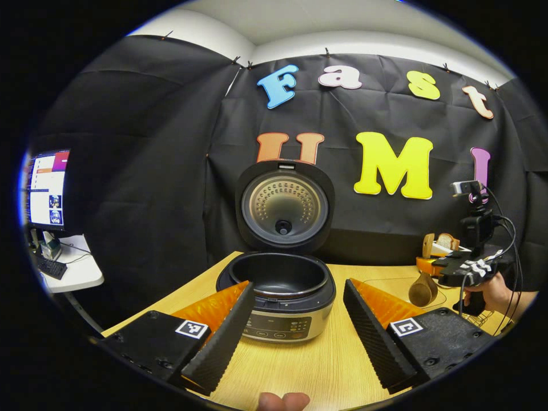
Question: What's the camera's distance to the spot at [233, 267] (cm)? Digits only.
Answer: 30.6

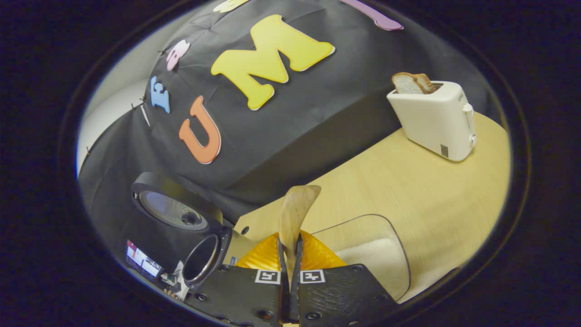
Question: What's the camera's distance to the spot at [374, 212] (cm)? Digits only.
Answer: 25.7

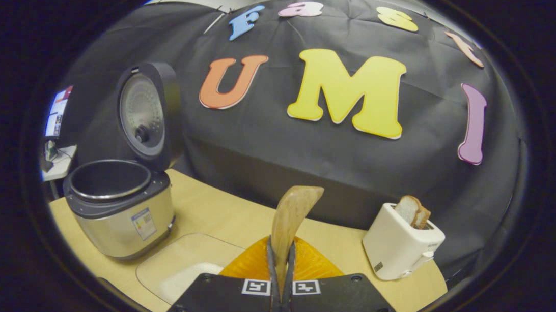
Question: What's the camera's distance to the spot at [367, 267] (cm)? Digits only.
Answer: 26.3

